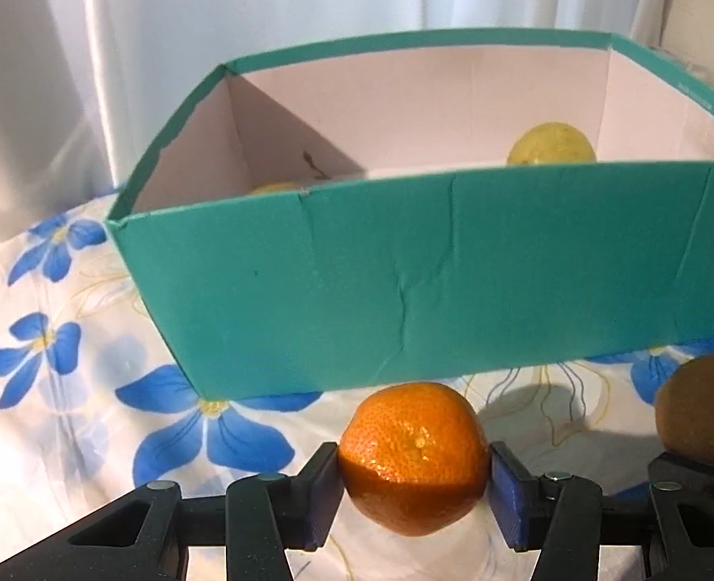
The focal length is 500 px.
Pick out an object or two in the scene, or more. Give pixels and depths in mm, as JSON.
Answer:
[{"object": "box", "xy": [450, 285], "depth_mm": 188}, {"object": "mandarin", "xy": [413, 457], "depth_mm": 117}, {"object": "yellow fruit", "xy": [552, 144], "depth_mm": 278}, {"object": "cloth", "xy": [74, 427], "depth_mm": 235}]

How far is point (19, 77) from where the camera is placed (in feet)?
1.012

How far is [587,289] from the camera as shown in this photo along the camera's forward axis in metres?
0.191

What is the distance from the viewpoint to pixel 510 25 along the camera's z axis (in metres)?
0.490

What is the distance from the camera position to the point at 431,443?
0.118 m

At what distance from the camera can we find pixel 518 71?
324 millimetres

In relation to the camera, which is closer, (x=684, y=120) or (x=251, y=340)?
(x=251, y=340)

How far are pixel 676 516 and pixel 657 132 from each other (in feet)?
0.939

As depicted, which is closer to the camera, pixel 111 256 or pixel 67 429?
pixel 67 429

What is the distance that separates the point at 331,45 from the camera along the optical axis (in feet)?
1.037

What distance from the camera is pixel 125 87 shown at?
351 mm

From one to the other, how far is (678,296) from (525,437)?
0.098 m

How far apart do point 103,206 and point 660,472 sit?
422 millimetres

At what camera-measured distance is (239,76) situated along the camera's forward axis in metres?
0.324

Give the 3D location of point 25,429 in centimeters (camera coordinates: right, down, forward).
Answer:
(-19.4, 7.4, 23.6)

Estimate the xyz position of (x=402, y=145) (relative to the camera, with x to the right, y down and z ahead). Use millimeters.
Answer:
(32, -109, 367)

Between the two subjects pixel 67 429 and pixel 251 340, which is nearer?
pixel 251 340

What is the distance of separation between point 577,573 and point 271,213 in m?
0.138
